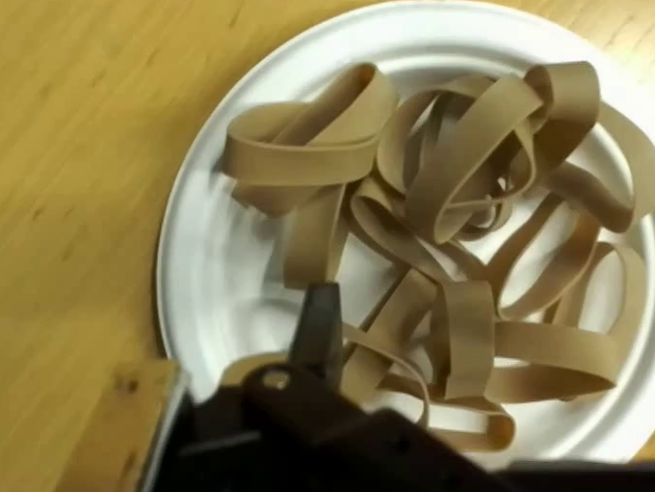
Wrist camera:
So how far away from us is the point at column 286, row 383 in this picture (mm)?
approximately 116 mm
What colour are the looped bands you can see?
The bands are tan or light brown.
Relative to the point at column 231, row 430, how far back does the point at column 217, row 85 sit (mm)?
approximately 111 mm
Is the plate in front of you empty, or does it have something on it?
It has a pile of looped bands on it.
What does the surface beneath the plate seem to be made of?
It seems to be made of wood.
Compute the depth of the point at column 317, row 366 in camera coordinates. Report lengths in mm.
approximately 126 mm
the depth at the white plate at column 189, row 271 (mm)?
approximately 226 mm
